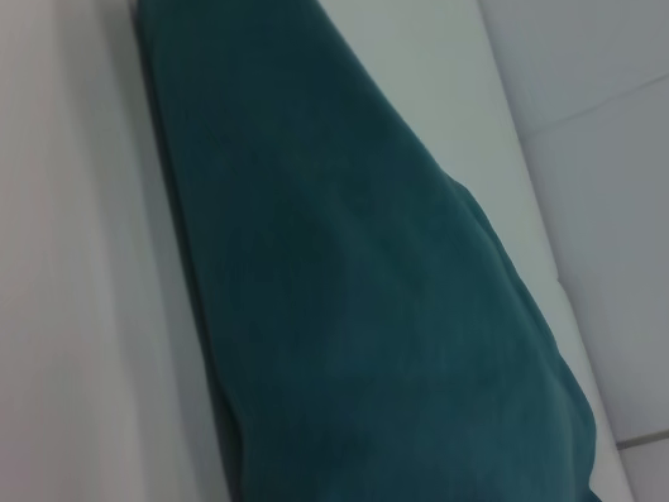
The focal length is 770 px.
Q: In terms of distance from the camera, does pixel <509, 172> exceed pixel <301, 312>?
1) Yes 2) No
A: 1)
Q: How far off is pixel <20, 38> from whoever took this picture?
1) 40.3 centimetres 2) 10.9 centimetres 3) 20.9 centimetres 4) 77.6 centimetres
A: 3)
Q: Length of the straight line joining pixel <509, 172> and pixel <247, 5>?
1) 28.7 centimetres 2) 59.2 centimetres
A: 2)
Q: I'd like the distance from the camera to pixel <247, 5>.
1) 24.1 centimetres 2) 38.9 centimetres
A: 1)
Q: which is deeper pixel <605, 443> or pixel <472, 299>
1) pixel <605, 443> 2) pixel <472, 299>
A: 1)
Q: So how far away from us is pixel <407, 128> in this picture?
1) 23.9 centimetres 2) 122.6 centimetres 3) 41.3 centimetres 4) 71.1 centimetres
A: 1)
